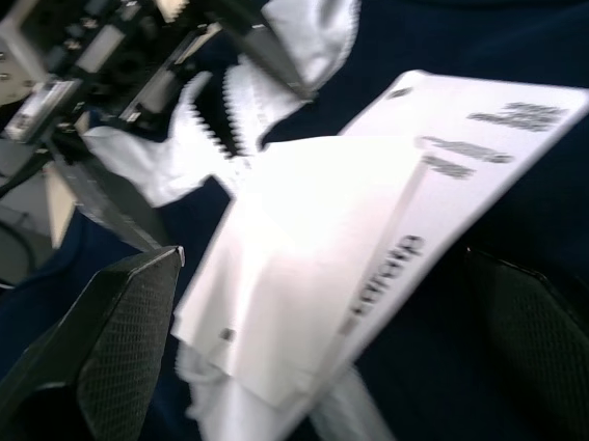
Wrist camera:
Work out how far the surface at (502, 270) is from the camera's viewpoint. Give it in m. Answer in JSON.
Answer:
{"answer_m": 0.081}
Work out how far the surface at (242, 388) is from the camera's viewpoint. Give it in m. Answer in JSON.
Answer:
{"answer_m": 0.103}
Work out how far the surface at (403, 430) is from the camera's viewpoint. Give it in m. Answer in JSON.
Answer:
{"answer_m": 0.085}
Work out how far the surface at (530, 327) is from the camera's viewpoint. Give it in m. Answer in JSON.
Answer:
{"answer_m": 0.074}
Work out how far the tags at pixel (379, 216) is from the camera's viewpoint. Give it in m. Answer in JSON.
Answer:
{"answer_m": 0.100}
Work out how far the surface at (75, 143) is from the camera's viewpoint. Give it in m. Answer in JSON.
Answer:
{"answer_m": 0.148}
